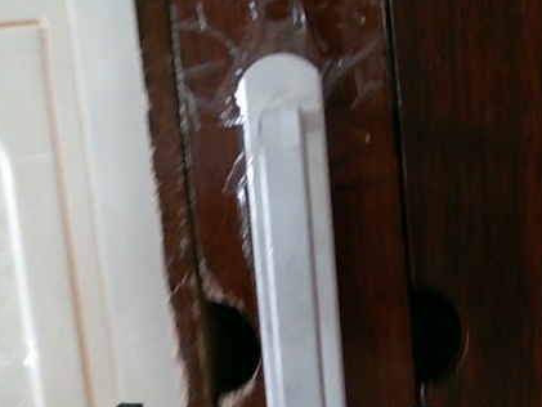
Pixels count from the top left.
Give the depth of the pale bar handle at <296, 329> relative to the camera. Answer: 7.0 inches
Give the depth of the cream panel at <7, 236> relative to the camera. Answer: 8.6 inches
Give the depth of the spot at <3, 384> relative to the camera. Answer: 8.7 inches
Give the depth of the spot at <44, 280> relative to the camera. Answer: 8.6 inches
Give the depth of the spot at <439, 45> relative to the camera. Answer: 7.5 inches
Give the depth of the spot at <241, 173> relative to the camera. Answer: 7.6 inches
